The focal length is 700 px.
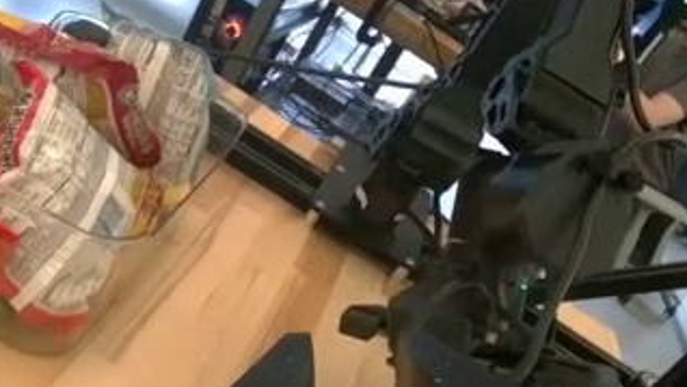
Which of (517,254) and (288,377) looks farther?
(517,254)

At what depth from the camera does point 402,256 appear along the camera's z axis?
71.8 cm

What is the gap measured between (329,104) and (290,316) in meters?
2.46

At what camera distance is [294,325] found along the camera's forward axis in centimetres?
56.3

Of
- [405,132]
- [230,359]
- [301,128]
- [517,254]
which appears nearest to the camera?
[517,254]

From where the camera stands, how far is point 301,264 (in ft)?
2.11

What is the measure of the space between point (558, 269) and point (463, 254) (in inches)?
3.23

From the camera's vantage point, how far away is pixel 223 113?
0.57 meters

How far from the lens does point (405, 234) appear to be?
73.5 cm

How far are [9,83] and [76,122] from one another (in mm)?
60

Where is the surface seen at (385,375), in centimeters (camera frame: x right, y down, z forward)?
(3.4, 15.0, 57.4)

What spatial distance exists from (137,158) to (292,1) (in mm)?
2415

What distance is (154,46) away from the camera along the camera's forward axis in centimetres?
53.0

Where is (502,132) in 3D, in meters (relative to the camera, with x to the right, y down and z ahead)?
(0.099, -0.037, 0.451)

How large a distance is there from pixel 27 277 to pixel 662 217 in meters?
2.25

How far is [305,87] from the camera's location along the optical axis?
9.937 ft

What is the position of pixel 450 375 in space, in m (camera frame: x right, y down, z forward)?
(0.013, 0.023, 0.088)

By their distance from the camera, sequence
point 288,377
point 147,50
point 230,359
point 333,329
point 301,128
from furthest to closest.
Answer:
point 301,128 → point 333,329 → point 147,50 → point 230,359 → point 288,377

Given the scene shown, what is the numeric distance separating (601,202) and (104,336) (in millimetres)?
313

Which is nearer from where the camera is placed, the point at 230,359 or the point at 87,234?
the point at 87,234

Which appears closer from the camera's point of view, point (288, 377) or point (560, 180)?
point (288, 377)

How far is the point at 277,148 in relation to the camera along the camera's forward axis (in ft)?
2.53

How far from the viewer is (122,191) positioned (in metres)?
0.43
